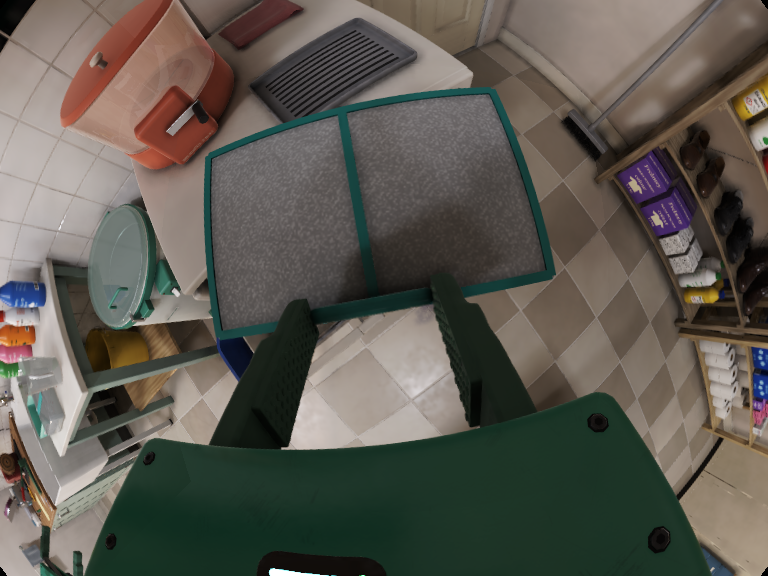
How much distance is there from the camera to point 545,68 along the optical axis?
1.082 meters

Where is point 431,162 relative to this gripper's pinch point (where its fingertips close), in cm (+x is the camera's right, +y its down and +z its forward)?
(3.5, -8.2, 1.5)

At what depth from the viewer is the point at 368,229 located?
0.532ft

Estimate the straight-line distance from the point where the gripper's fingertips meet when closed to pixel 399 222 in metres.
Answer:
0.048

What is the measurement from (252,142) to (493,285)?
0.188m

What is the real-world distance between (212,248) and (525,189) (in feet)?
0.682

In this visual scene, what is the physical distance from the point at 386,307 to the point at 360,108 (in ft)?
0.440

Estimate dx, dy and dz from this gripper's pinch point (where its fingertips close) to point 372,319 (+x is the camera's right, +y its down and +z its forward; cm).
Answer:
(-0.8, 3.4, 21.4)

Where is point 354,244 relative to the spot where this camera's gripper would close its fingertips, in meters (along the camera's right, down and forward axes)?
(-0.011, -0.030, 0.016)

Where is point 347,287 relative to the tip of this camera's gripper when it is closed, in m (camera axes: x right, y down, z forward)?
(-0.015, -0.006, 0.016)

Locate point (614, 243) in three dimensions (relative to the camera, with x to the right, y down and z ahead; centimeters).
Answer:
(114.4, -22.1, 108.5)

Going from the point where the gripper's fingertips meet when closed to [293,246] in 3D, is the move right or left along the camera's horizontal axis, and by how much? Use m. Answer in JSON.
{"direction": "left", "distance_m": 0.048}

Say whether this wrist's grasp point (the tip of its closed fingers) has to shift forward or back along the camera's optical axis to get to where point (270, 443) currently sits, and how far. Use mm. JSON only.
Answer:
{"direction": "back", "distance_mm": 67}

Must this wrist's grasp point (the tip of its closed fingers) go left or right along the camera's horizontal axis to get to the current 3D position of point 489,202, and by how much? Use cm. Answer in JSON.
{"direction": "right", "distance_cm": 6.9}

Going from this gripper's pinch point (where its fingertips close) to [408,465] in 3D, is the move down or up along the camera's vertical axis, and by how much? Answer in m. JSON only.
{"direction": "down", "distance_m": 0.023}

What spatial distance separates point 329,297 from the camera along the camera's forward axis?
6.39 inches

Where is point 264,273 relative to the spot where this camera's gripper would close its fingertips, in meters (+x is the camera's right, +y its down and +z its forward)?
(-0.068, -0.014, 0.020)

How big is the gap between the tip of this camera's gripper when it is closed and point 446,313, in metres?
0.054

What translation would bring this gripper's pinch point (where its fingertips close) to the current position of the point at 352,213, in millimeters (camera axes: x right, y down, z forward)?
(-12, -49, 17)

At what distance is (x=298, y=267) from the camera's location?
0.539 ft
